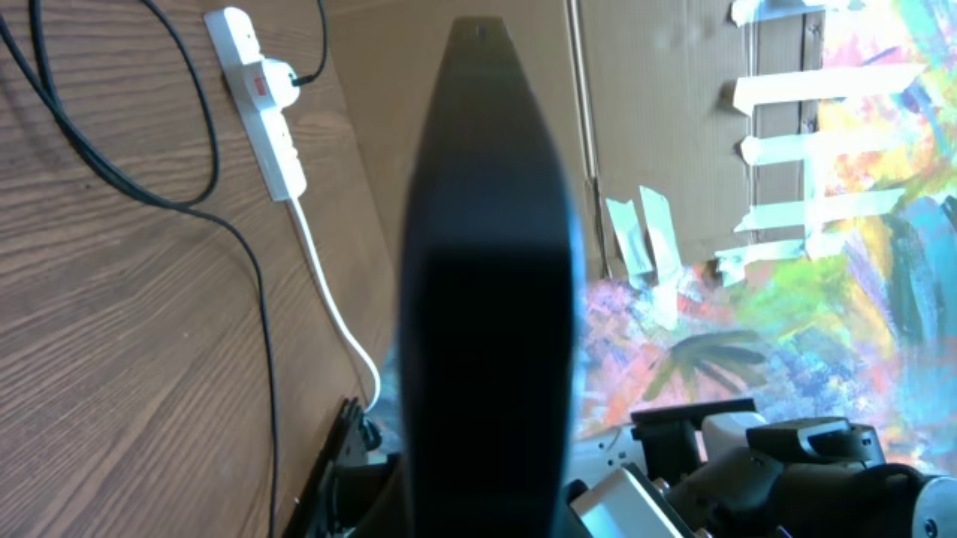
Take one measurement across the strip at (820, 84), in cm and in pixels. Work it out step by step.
Physical size ≈ 33.7 cm
Endpoints: (733, 97), (921, 70)
Apparent size = √((921 - 733)² + (97 - 70)²) = 190 px
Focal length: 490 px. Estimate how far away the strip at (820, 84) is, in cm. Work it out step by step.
Distance from the camera = focal length × physical size / apparent size = 490 × 33.7 / 190 = 86.9 cm
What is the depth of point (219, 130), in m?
0.48
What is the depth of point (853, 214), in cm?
97.9
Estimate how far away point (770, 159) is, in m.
0.94
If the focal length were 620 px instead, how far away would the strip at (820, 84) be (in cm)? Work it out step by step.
Distance from the camera = focal length × physical size / apparent size = 620 × 33.7 / 190 = 110.0 cm
